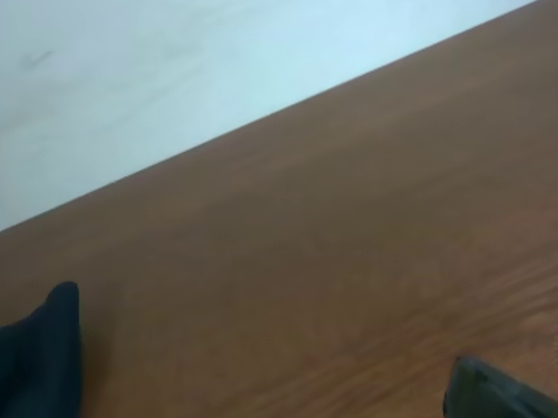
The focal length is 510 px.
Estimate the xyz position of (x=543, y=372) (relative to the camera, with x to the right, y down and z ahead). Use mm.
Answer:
(129, 81, 268)

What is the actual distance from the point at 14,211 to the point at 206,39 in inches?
12.16

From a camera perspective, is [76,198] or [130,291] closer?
[130,291]

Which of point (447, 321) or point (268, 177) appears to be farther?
point (268, 177)

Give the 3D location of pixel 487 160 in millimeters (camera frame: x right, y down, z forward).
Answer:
(165, -39, 431)

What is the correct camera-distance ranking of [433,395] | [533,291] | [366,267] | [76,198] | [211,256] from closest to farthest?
[433,395] → [533,291] → [366,267] → [211,256] → [76,198]

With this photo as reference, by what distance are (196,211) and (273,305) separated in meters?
0.168

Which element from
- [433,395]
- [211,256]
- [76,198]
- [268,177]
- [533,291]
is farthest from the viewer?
[76,198]

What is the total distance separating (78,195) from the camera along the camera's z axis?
0.593 metres

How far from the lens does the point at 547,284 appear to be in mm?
312

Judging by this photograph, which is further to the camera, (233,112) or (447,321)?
(233,112)

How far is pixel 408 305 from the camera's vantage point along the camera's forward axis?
12.73 inches

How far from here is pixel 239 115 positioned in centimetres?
62.2

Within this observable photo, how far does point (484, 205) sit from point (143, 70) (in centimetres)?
38.0

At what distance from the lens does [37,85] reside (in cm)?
52.5

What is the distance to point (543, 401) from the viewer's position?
8.0cm

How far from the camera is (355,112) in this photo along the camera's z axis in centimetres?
57.5

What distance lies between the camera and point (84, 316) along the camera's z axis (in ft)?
1.303

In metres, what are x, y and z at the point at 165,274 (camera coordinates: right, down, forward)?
(-0.097, 0.055, 0.416)

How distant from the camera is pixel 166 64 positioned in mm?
565

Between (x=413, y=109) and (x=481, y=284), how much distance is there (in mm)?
262

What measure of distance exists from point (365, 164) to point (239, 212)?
0.123 meters

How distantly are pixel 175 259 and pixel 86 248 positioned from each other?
0.120 meters
